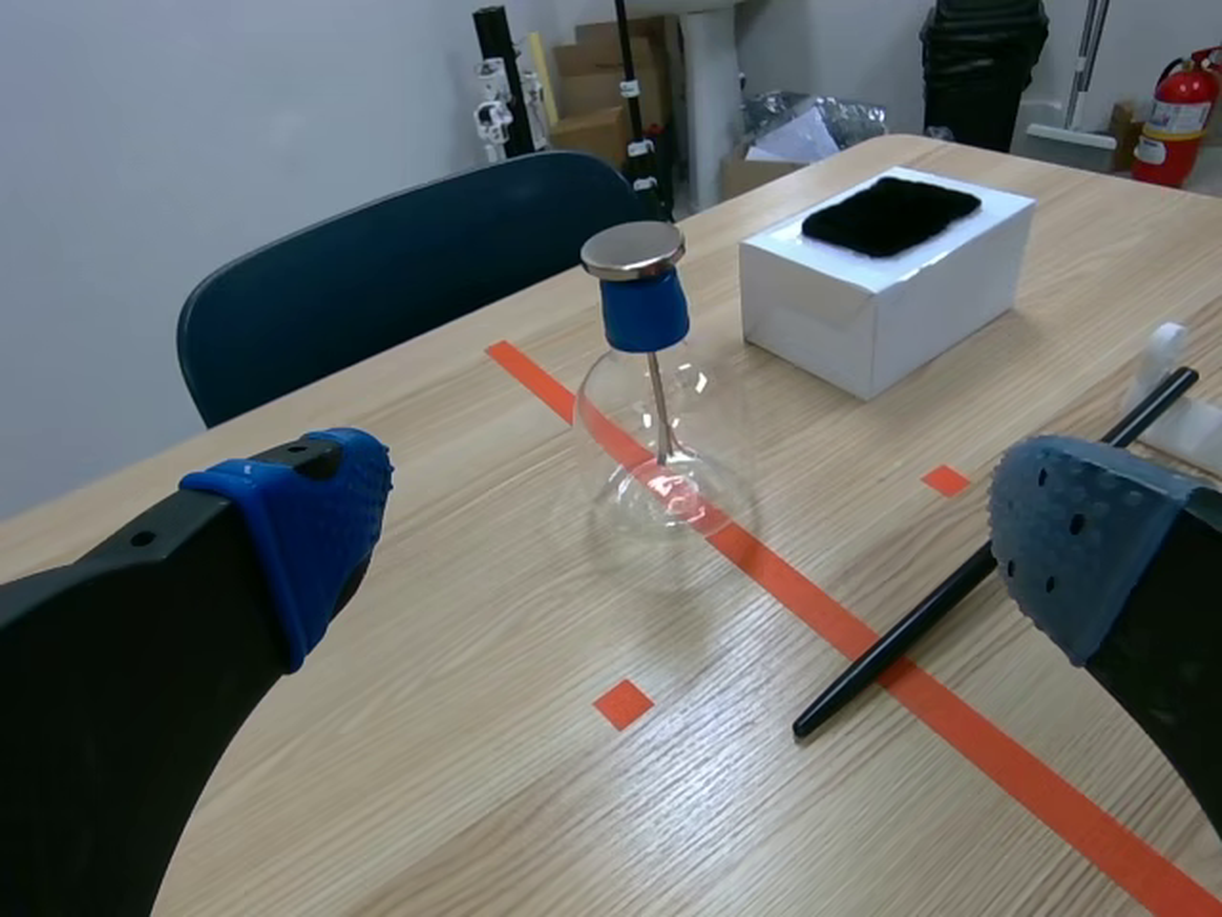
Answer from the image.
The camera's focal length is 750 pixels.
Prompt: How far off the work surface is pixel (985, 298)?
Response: ~27 mm

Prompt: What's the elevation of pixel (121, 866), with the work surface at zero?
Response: ~229 mm

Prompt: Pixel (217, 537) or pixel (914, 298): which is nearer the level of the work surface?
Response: pixel (914, 298)

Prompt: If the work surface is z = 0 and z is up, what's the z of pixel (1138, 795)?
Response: ~0 mm

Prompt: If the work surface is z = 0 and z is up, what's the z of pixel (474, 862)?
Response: ~0 mm

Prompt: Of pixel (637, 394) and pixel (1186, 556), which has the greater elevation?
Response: pixel (1186, 556)

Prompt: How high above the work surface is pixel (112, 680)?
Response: ~243 mm

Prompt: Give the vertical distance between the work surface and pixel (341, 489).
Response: ~231 mm

